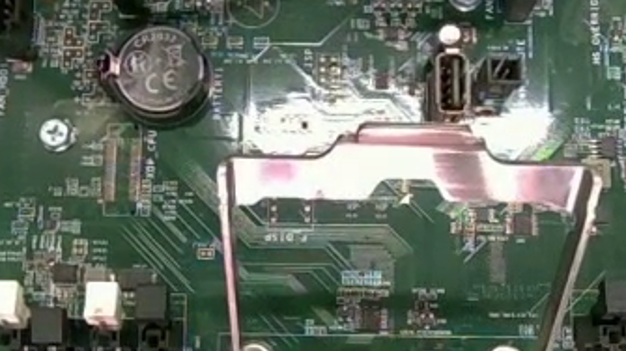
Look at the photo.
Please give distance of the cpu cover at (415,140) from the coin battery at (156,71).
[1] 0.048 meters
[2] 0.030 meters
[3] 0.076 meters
[3]
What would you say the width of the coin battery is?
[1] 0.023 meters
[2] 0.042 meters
[1]
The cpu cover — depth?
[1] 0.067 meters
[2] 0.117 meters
[2]
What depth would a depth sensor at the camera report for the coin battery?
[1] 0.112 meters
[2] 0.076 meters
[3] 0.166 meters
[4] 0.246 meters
[3]
